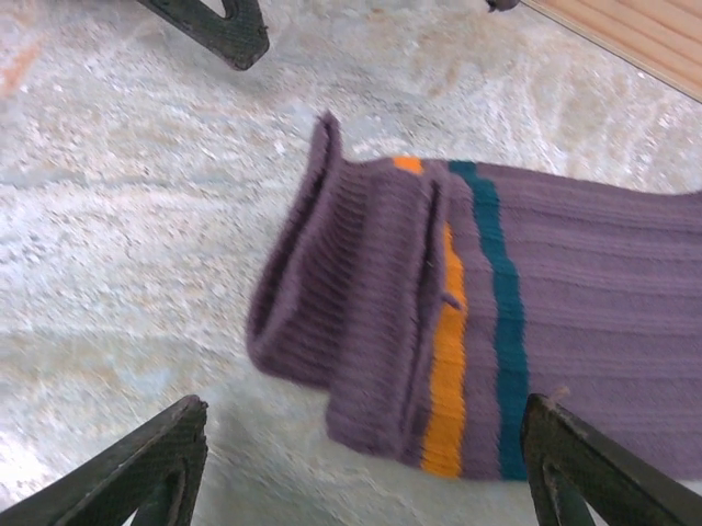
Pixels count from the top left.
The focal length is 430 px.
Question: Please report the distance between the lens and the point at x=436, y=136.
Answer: About 16.3 cm.

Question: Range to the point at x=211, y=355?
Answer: It's about 11.8 cm away.

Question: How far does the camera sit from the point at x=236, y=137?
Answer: Somewhere near 15.3 cm.

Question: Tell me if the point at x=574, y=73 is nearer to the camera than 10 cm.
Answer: nope

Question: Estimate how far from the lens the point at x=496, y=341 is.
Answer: Roughly 11.8 cm.

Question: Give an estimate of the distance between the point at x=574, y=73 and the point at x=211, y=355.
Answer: They're about 18.9 cm apart.

